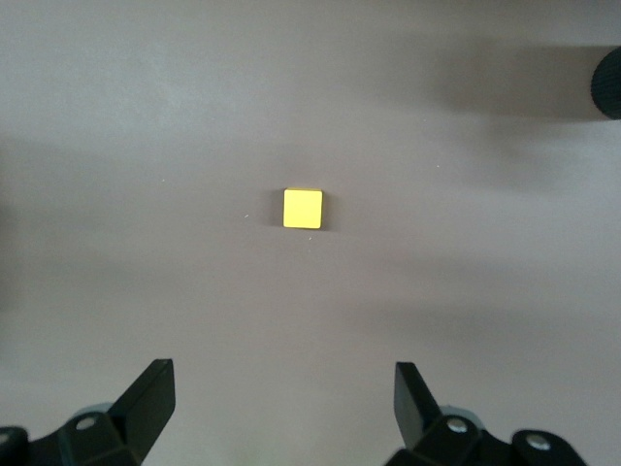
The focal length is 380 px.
The straight-line distance between the gripper tips and the yellow block at 302,208 is 0.35 m.
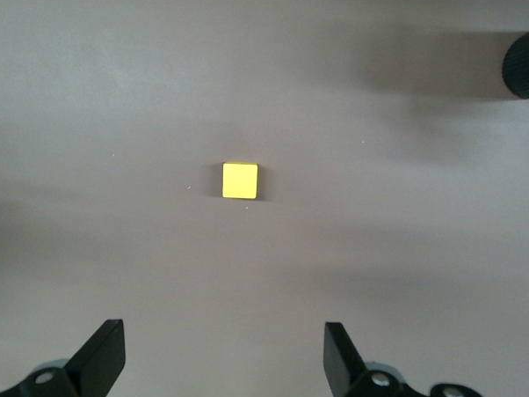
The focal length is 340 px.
The straight-line distance between the gripper tips and the cube at 240,180 is 0.35 m.
